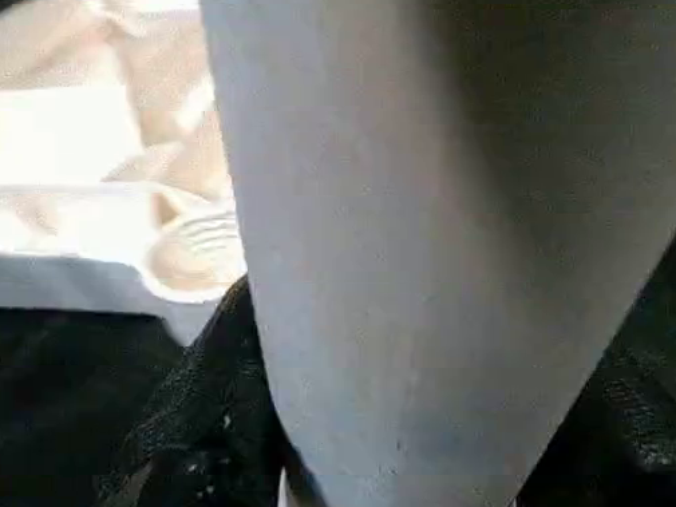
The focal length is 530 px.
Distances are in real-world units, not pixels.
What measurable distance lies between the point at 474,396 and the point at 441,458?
0.044 ft

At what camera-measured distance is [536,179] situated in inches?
1.59

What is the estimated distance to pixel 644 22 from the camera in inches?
1.31

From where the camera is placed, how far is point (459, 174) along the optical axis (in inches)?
1.58

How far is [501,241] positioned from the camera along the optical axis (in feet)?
0.14

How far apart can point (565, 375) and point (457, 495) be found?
26 millimetres

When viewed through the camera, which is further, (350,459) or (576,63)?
(350,459)

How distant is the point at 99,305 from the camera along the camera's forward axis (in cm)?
25.2

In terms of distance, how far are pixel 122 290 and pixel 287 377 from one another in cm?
19.7

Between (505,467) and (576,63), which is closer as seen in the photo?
(576,63)

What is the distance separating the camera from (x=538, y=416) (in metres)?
0.06

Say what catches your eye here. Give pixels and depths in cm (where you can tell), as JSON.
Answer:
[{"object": "threaded socket", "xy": [196, 254]}, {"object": "held leg", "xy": [462, 186], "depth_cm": 4.1}]

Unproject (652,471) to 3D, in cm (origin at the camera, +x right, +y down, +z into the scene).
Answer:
(3.9, 2.7, 6.5)

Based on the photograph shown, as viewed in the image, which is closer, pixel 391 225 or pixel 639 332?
pixel 391 225

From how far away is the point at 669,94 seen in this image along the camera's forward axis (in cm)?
3.7

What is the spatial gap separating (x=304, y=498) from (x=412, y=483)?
0.03 meters

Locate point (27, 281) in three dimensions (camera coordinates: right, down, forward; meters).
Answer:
(-0.148, 0.013, 0.257)

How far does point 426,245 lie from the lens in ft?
0.15
